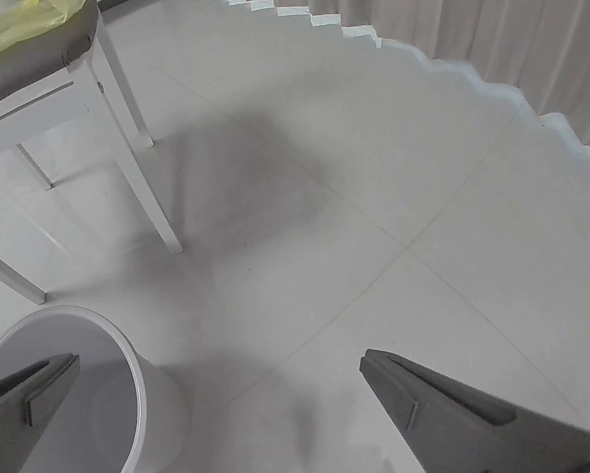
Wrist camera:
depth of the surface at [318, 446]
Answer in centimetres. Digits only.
42.1

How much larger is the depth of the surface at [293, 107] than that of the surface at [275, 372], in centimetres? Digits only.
36.1

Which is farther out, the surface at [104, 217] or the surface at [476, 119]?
surface at [476, 119]

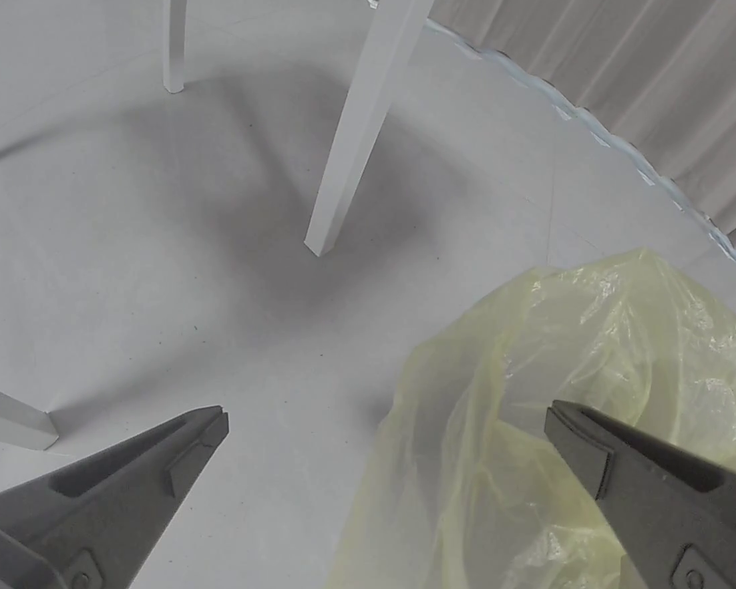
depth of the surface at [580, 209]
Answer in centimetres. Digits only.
65.0

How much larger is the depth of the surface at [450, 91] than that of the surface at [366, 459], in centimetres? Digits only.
41.1

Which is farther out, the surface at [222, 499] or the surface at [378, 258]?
surface at [378, 258]

